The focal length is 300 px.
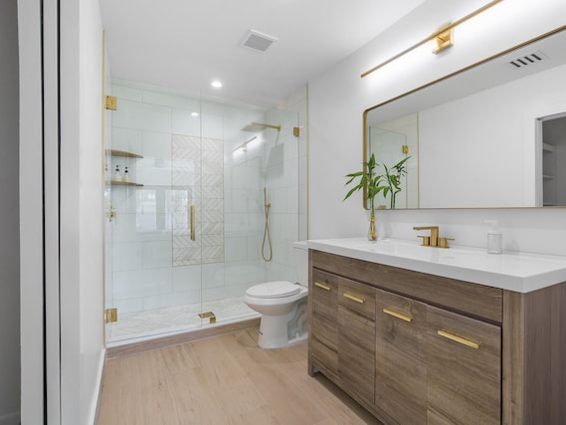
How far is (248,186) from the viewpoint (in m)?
3.23

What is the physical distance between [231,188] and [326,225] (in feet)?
3.61

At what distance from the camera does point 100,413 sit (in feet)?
5.46

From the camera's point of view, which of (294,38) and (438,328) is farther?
(294,38)

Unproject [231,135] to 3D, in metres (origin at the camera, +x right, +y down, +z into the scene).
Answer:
(-0.53, -0.79, 3.14)

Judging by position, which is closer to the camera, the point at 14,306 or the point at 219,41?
the point at 14,306

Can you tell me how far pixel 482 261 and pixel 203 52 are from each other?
2.39 metres

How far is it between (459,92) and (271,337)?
2151mm

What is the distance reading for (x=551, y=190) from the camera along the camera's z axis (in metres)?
1.32

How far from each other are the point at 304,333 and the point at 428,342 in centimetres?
155

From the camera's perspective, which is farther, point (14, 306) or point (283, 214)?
point (283, 214)

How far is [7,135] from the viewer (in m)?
0.95

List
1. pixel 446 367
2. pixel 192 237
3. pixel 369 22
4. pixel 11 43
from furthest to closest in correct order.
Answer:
pixel 192 237 → pixel 369 22 → pixel 446 367 → pixel 11 43

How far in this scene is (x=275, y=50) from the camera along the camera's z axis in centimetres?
239

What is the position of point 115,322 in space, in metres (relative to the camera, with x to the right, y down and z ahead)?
(-1.53, 1.01, 2.79)

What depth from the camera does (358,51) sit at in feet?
7.71

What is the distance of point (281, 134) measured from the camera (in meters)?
3.24

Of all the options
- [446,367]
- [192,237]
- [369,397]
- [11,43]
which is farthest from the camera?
[192,237]

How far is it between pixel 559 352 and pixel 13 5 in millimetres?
2205

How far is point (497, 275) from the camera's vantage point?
39.4 inches

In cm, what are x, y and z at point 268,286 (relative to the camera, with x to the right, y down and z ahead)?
(-13, 63, 260)

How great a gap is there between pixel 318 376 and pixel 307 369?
10 centimetres

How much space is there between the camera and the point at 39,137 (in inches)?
38.5
